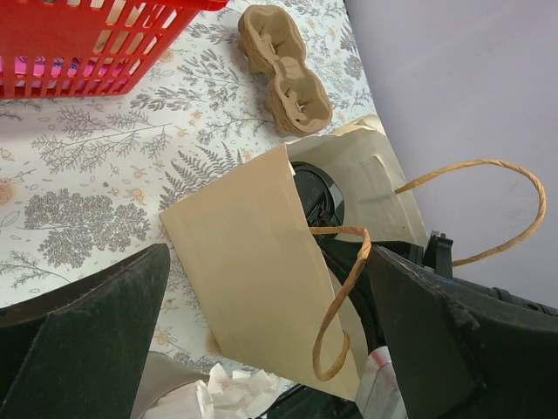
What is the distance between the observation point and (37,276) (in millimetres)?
359

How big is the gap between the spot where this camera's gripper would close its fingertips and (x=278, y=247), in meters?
0.122

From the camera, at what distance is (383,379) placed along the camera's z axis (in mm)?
154

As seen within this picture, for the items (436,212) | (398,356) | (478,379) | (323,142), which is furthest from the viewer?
(436,212)

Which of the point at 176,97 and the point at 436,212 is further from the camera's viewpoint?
the point at 436,212

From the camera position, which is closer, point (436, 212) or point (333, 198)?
point (333, 198)

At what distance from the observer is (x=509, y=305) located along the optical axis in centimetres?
8.6

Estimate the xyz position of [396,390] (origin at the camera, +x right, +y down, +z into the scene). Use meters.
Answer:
(0.054, 0.077, 0.148)

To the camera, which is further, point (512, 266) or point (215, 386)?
point (512, 266)

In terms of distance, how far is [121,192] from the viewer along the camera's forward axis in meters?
0.423

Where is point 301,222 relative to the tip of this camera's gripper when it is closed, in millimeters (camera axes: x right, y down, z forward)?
(21, -11, 88)

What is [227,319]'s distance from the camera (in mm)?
397

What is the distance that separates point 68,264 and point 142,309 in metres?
0.314

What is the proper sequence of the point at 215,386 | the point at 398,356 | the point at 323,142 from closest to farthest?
the point at 398,356 < the point at 215,386 < the point at 323,142

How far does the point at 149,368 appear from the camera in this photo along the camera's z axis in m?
0.336

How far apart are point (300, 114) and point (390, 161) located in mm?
309

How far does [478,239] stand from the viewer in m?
0.681

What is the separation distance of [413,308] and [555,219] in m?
0.647

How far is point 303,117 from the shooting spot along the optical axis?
586mm

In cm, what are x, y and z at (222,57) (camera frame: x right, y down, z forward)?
(-8.0, -25.1, 55.0)

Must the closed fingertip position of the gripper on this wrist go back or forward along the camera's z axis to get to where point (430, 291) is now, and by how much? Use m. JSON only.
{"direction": "back", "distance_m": 0.056}

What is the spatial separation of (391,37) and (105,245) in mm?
709

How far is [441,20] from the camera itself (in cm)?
65.7

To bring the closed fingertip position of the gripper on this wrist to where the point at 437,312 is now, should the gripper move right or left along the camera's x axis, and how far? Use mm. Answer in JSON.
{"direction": "right", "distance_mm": 45}

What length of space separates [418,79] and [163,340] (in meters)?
0.687

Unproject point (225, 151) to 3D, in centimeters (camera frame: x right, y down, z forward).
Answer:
(-7.1, -9.3, 51.9)
